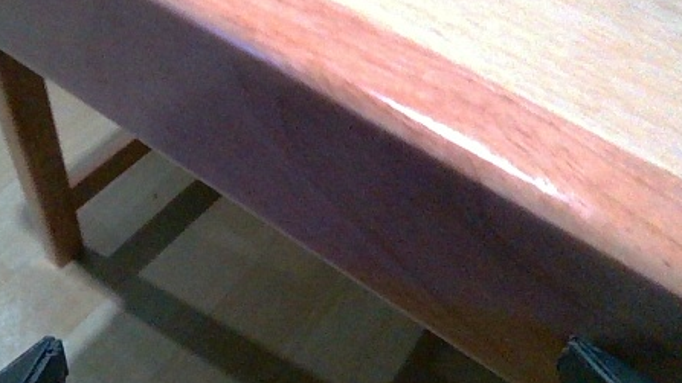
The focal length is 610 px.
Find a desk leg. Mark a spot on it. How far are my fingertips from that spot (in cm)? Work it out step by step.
Where the fingertips would meet: at (306, 360), depth ≈ 10.0 cm
Desk leg: at (19, 90), depth ≈ 62.2 cm
Forward = object depth − fingertip depth = 62.2 − 10.0 = 52.2 cm
Right of the fingertips ≈ -25.4 cm
Down from the fingertips ≈ -16.0 cm
Straight-line distance = √(forward² + right² + down²) = √(52.2² + (-25.4)² + (-16.0)²) = 60.2 cm
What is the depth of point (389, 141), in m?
0.096
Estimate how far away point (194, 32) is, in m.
0.109
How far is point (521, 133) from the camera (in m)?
0.094
